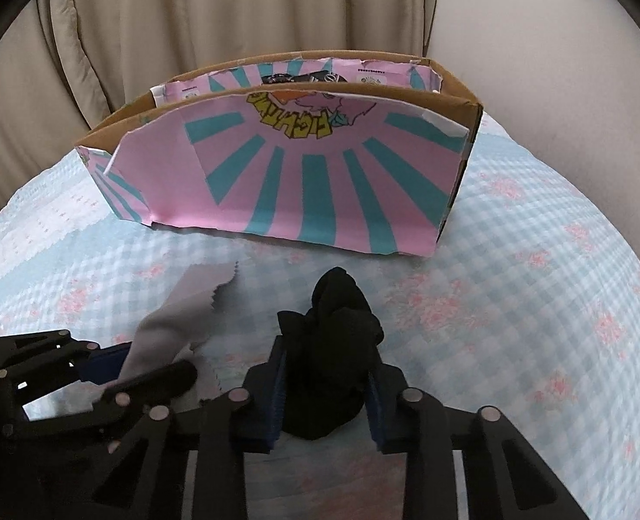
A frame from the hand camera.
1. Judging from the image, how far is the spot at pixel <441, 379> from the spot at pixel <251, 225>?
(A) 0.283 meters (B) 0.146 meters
B
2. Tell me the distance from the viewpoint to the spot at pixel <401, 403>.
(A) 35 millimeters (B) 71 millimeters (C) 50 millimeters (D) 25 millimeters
B
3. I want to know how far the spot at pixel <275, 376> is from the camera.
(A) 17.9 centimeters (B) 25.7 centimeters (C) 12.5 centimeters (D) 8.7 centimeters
D
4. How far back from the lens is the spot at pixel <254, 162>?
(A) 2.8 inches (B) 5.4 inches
B
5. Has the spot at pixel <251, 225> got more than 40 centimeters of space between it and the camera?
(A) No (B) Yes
A
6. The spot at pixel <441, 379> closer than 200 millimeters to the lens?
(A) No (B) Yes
B
